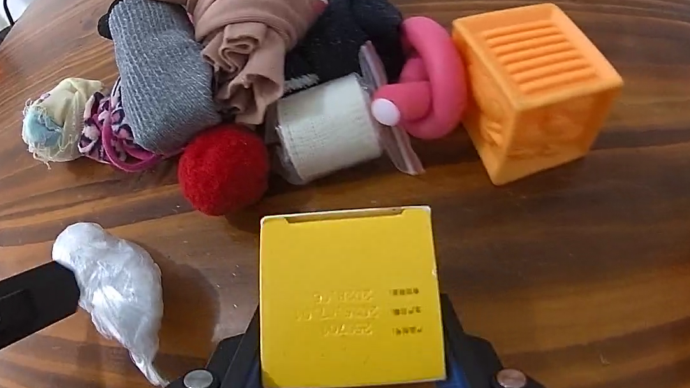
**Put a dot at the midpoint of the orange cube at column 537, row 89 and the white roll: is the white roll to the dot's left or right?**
left

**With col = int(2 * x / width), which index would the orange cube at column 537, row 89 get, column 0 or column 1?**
column 1

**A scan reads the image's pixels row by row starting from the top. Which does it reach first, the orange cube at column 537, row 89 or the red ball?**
the orange cube

